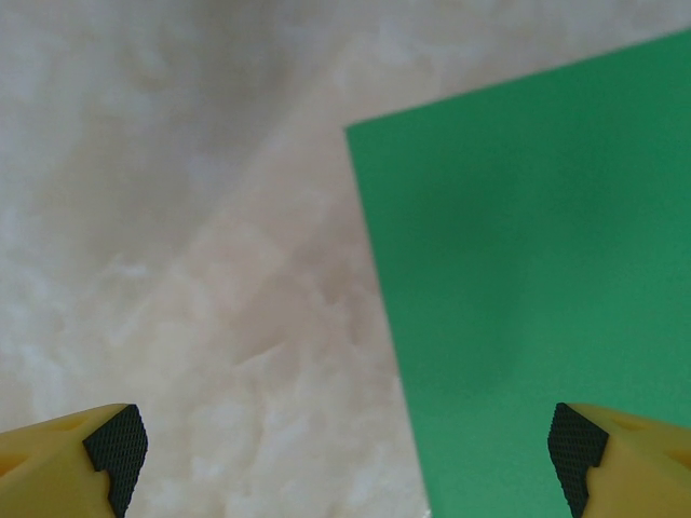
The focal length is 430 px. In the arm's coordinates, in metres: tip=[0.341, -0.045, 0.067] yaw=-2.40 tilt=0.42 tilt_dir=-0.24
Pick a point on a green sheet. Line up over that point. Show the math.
Green sheet: at (526, 202)
Going straight down, the gripper lands at: (386, 349)
Offset right in the picture ≈ 0.044 m
Offset up in the picture ≈ 0.049 m
Picture right, in the arm's axes = (cos(yaw), sin(yaw)) = (cos(-2.40), sin(-2.40)) = (-0.737, -0.675)
Picture up, in the arm's axes = (-sin(yaw), cos(yaw)) = (0.675, -0.737)
Move = offset right * picture right + offset up * picture up = 0.044 * (-0.737, -0.675) + 0.049 * (0.675, -0.737) = (0.001, -0.066) m
Goal = tip + move = (0.341, -0.045) + (0.001, -0.066) = (0.342, -0.111) m
Distance to move = sqrt(0.001^2 + (-0.066)^2) = 0.066 m
Lined up before moving (within 0.02 m)? 0.066 >= 0.02, so no
